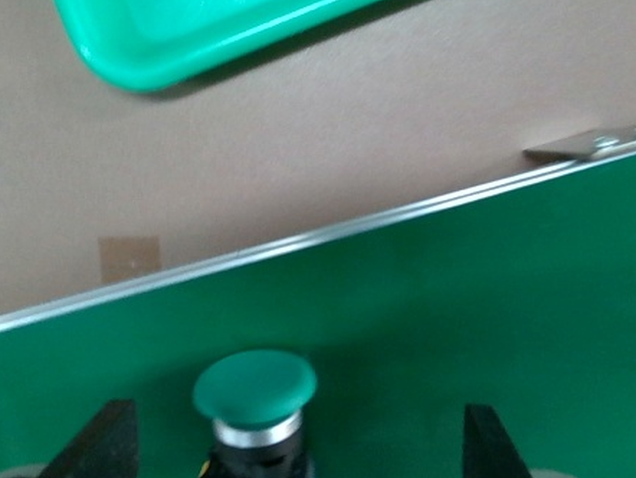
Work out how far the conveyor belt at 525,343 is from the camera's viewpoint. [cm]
19.0

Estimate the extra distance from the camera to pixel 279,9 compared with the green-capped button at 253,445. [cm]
4.7

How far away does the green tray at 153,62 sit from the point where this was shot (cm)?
22.9

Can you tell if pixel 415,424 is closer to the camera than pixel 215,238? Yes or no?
yes

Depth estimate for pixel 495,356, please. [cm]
19.2

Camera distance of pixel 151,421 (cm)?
20.6

